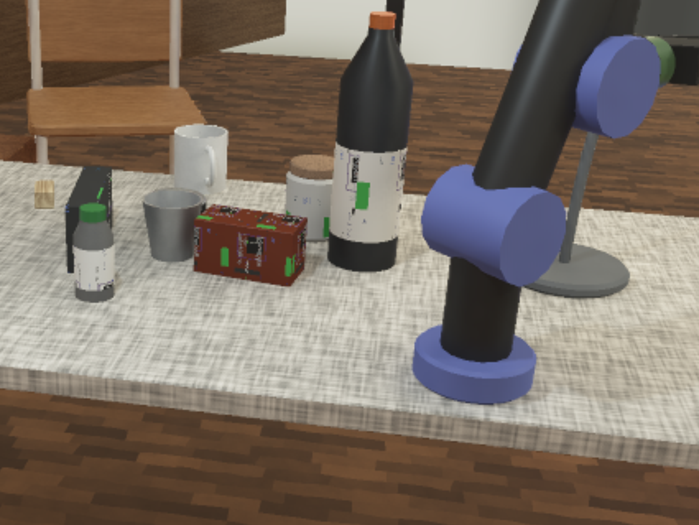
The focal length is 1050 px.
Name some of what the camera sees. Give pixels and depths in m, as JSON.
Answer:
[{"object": "cup", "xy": [171, 223], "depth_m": 1.288}, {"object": "mug", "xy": [201, 158], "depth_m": 1.554}, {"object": "bottle", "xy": [94, 255], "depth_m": 1.165}]

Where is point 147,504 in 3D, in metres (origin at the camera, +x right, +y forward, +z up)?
(-0.364, 1.861, -0.438)

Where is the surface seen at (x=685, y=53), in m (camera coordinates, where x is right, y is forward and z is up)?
(0.324, 1.077, 0.203)

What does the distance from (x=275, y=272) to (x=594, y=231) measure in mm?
515

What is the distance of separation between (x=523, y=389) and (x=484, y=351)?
0.181ft

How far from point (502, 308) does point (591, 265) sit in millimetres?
370

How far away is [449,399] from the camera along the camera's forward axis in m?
1.042

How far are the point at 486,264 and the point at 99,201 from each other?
1.688 feet

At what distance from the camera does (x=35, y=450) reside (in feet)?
6.532

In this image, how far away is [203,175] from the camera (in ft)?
5.131

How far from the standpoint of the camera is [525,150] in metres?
0.985

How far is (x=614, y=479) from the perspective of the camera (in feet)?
6.833

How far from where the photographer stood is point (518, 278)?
3.280 feet

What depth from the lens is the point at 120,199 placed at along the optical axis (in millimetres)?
1527

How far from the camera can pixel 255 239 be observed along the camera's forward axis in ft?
4.126
